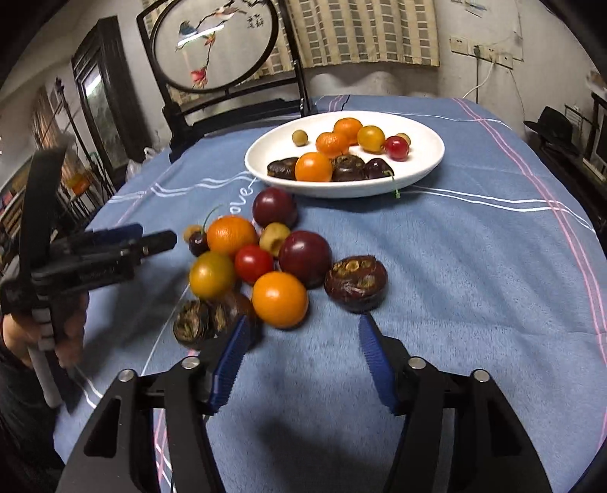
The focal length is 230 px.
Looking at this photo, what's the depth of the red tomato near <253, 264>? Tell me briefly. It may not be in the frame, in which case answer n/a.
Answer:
Roughly 16.3cm.
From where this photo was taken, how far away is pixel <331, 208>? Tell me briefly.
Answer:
About 21.6cm from the camera.
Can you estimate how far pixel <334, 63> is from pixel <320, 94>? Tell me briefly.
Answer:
Just about 21.2cm.
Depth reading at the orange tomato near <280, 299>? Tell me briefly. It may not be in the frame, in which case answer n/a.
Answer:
Approximately 13.2cm.
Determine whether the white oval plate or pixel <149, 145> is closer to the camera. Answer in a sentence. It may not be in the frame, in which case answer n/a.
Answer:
That's the white oval plate.
